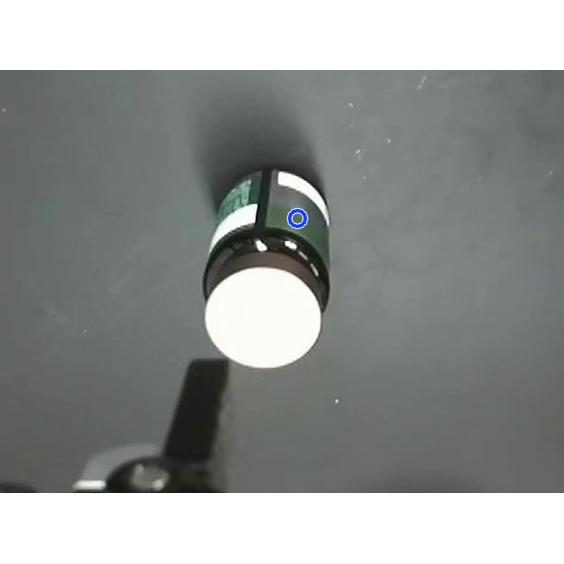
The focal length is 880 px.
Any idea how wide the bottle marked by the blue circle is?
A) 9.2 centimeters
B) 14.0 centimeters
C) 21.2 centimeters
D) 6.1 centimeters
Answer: D) 6.1 centimeters
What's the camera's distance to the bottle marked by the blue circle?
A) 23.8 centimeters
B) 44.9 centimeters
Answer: B) 44.9 centimeters
